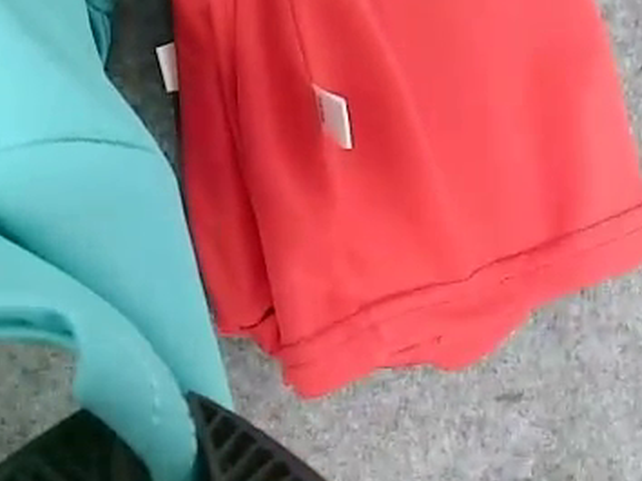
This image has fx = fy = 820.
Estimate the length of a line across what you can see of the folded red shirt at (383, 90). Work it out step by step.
Physical size: about 14.7 cm
Endpoints: (177, 133), (609, 45)
Size in the image = sqrt((609 - 177)^2 + (133 - 45)^2) = 441 px
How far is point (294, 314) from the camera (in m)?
0.237
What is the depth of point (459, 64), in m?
0.256
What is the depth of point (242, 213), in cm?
24.1
